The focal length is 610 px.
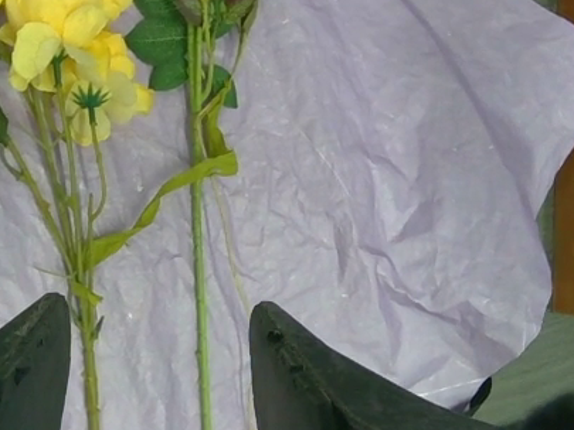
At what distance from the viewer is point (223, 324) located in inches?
15.93

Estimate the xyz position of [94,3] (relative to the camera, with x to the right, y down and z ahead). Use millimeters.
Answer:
(-98, -109, 303)

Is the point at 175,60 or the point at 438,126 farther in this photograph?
the point at 438,126

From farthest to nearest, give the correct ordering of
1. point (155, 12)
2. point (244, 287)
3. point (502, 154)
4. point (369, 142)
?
1. point (502, 154)
2. point (369, 142)
3. point (244, 287)
4. point (155, 12)

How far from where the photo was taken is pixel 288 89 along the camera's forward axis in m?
0.430

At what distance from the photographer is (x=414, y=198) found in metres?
0.462

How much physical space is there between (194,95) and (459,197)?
0.207m

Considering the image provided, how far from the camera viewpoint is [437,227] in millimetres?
465

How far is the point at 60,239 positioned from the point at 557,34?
420mm

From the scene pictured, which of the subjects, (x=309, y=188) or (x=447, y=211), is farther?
(x=447, y=211)

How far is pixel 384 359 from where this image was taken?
456 mm

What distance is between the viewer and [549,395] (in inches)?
23.01

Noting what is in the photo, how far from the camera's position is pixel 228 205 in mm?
407

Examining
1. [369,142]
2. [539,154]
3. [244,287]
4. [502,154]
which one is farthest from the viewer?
[539,154]

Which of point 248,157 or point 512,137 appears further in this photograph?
point 512,137

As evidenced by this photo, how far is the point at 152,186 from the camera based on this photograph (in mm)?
378

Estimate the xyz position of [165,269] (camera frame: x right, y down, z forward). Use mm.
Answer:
(-77, 34, 381)

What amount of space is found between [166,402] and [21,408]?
0.303 metres

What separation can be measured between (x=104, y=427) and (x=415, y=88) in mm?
321

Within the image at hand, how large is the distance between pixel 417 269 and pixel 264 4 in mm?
214

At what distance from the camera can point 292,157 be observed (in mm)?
428

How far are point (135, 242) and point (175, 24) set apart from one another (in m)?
0.141

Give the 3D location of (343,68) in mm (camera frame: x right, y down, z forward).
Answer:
(38, -103, 450)
